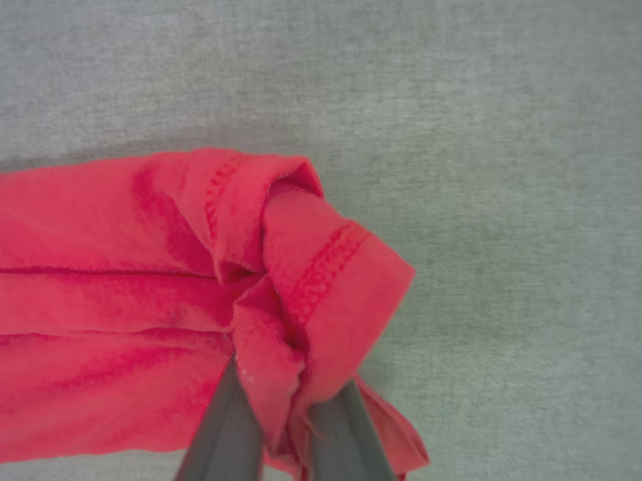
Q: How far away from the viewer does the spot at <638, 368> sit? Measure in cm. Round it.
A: 13
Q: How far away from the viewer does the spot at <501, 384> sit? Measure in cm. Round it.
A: 13
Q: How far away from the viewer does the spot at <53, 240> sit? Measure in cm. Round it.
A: 11
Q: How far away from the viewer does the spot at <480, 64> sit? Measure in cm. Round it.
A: 12
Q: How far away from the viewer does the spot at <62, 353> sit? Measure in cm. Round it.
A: 12
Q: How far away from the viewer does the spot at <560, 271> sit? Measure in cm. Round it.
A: 13
